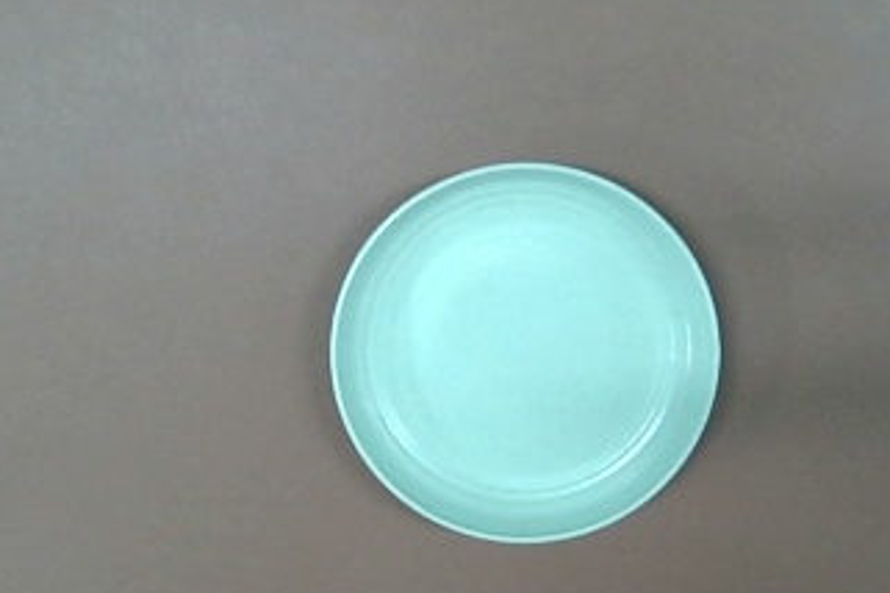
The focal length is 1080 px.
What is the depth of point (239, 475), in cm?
60.1
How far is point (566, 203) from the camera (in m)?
0.549
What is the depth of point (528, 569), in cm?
60.4
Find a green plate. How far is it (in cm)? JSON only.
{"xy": [528, 333], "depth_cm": 57.1}
